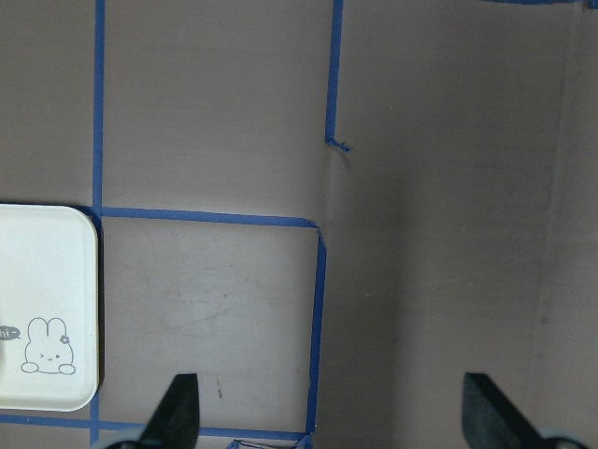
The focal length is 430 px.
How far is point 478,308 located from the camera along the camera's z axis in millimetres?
469

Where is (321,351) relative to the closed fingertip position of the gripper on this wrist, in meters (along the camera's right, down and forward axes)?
(0.010, 0.079, 0.314)

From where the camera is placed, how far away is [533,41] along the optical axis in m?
0.441

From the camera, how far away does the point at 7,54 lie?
44.3 centimetres

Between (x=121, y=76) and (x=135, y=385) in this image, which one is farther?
(x=135, y=385)

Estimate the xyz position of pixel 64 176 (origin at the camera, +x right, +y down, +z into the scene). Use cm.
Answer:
(-24.9, -5.3, 45.5)

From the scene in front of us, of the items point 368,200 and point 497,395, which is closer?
point 497,395

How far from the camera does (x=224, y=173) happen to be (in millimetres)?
455

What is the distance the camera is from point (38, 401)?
479 mm

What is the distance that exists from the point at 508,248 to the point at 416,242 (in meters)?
0.099

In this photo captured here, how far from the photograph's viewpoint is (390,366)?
0.476 metres

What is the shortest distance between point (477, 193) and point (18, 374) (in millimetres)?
536

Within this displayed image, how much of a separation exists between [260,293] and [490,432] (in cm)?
35.7

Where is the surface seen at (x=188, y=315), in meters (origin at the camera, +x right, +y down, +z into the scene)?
(-0.123, 0.097, 0.470)

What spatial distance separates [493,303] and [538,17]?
0.299 m

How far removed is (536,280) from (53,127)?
536 millimetres

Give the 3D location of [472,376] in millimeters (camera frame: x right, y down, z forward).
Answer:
(56, 49, 141)

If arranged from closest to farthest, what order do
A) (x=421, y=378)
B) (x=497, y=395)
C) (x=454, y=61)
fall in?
(x=497, y=395)
(x=454, y=61)
(x=421, y=378)

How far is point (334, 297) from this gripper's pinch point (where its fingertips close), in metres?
0.309

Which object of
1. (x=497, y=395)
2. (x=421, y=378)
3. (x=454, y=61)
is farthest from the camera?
(x=421, y=378)

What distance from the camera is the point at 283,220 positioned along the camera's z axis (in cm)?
46.0

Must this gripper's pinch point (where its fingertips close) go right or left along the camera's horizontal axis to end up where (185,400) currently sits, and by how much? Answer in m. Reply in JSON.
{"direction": "left", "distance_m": 0.047}

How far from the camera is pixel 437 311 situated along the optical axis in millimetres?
470

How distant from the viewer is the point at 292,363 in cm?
47.6

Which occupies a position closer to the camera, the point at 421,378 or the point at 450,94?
the point at 450,94

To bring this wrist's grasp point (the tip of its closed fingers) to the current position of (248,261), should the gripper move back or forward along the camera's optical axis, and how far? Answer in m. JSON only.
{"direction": "forward", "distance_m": 0.304}

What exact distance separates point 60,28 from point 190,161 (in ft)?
0.612
